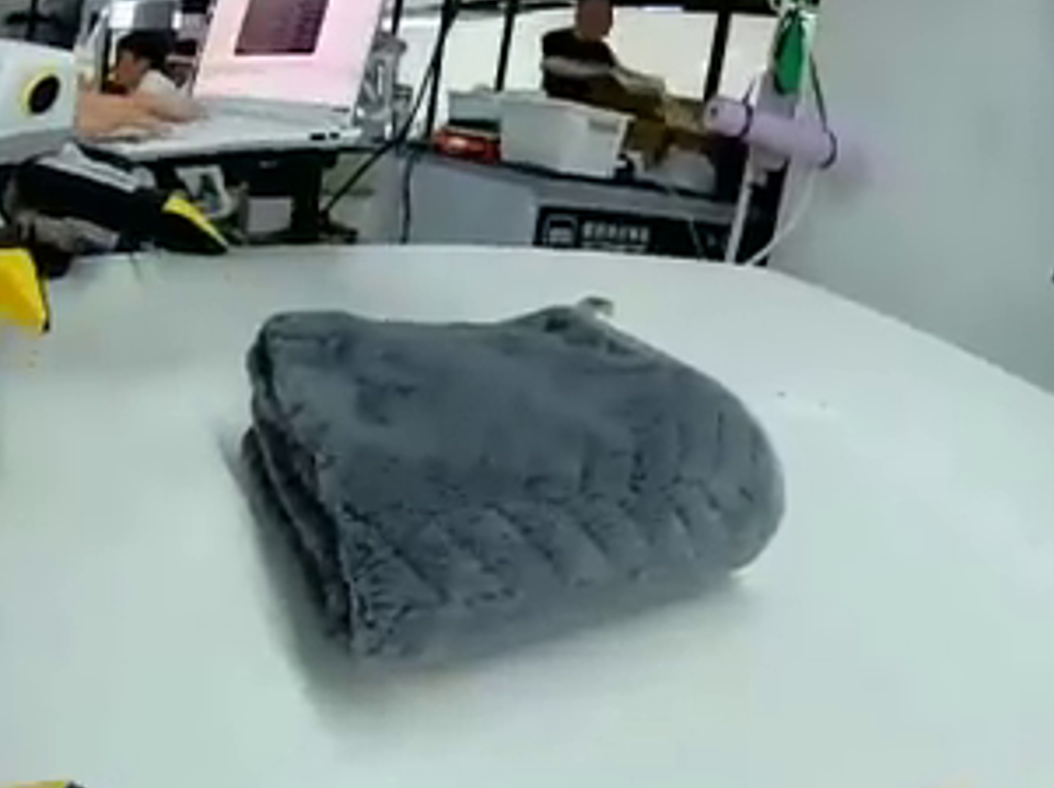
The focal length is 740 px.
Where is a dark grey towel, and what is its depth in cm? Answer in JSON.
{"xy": [484, 485], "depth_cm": 22.1}
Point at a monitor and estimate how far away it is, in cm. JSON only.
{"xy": [299, 5], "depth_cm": 68.2}
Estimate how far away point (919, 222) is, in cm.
226.8
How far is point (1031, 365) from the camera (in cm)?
207.9
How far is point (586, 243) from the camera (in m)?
2.438
